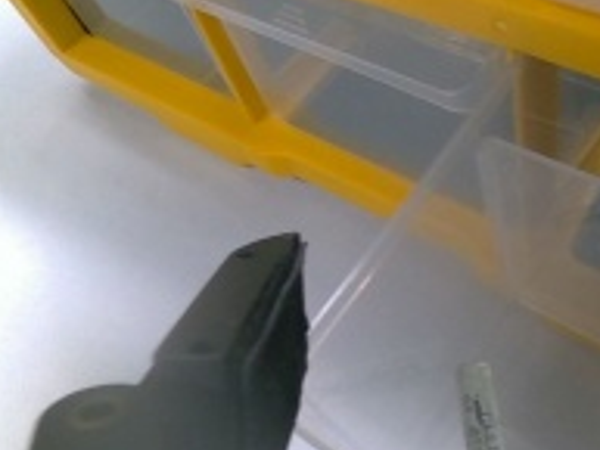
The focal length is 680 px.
Query: checking depth order, the point at x=268, y=283 or the point at x=408, y=246 nearer the camera?
Result: the point at x=268, y=283
Query: Out of the point at x=160, y=432 and the point at x=41, y=203, which one is the farther away?
Result: the point at x=41, y=203
Query: Now find how far the point at x=461, y=330 is from the point at x=160, y=308.
Result: 11.4 cm
